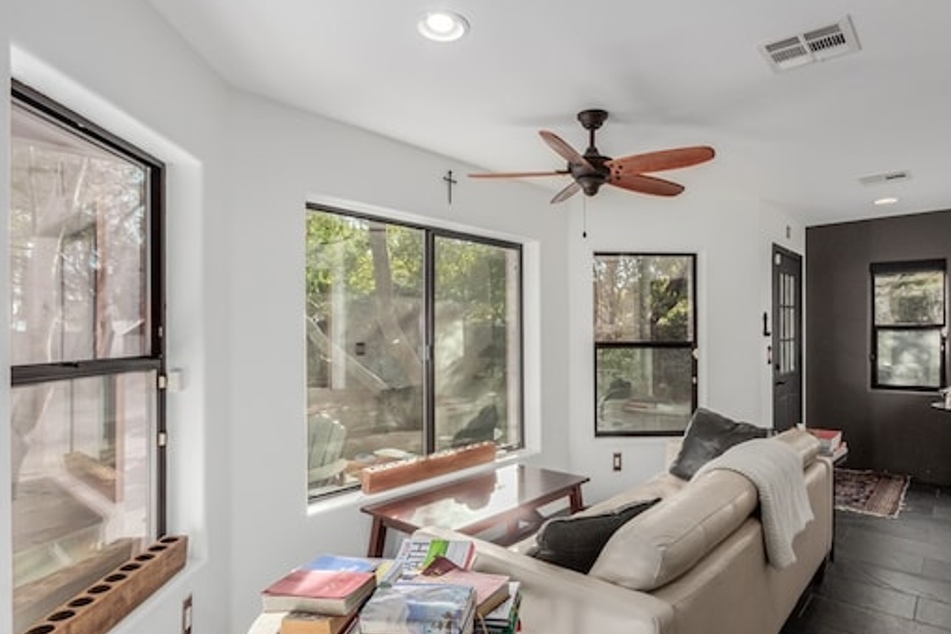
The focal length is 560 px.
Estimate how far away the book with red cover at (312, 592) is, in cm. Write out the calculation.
Edge pixels: (264, 590), (369, 594)
Physical size ~ 26.1 cm
Size in pixels = sqrt((369 - 264)**2 + (594 - 590)**2) = 105 px
Distance = focal length * physical size / size in pixels = 560 * 26.1 / 105 = 139.2 cm
